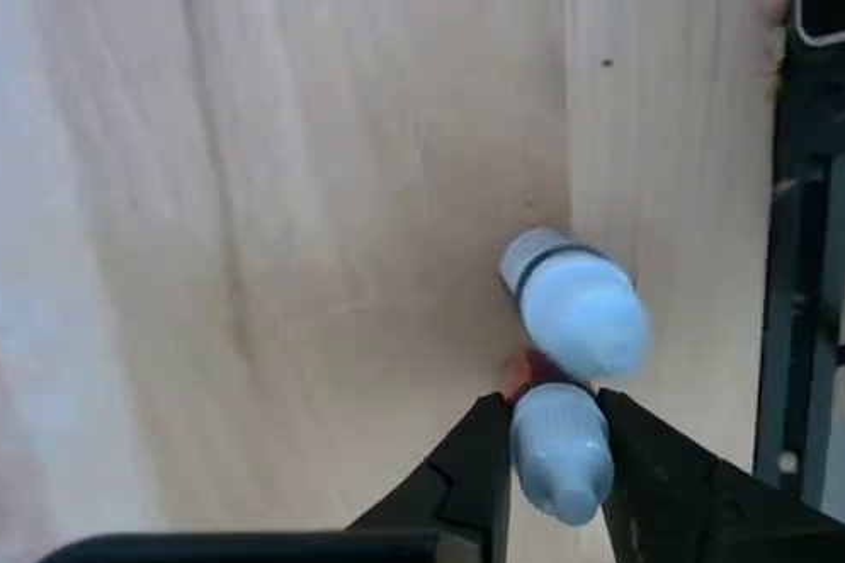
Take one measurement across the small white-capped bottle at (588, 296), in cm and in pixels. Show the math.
True size ≈ 1.6 cm
Opposite edges: (527, 330), (626, 277)
Size in pixels = √((626 - 527)² + (330 - 277)²) = 112 px
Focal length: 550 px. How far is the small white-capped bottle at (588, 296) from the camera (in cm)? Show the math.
Depth = focal length · true size / size in pixels = 550 · 1.6 / 112 = 7.9 cm
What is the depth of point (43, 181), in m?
0.100
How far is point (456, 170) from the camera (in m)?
0.108
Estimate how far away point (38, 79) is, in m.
0.096
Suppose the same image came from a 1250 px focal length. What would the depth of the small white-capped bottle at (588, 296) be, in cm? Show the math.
Depth = focal length · true size / size in pixels = 1250 · 1.6 / 112 = 17.9 cm
